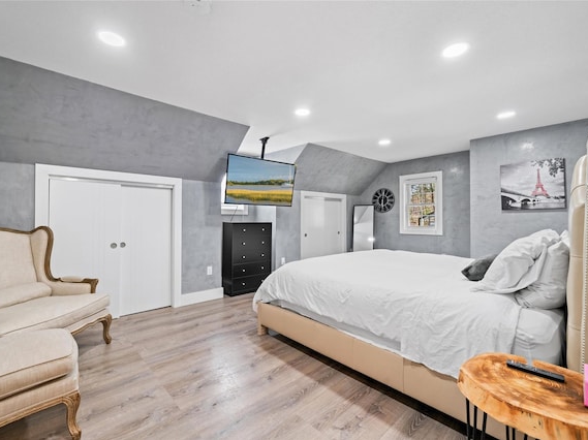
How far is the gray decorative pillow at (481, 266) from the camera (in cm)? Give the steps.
Edges: (466, 278), (496, 255)
Real size across the line of sight ≈ 29.0 cm
Size in the image = √((496 − 466)² + (278 − 255)²) = 38 px
Focal length ≈ 280 px
Distance = focal length × real size / size in the image = 280 × 29.0 / 38 = 213.7 cm
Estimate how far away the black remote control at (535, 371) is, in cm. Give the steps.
Edges: (506, 362), (565, 380)
Real size across the line of sight ≈ 24.9 cm
Size in the image = √((565 − 506)² + (380 − 362)²) = 62 px
Distance = focal length × real size / size in the image = 280 × 24.9 / 62 = 112.5 cm
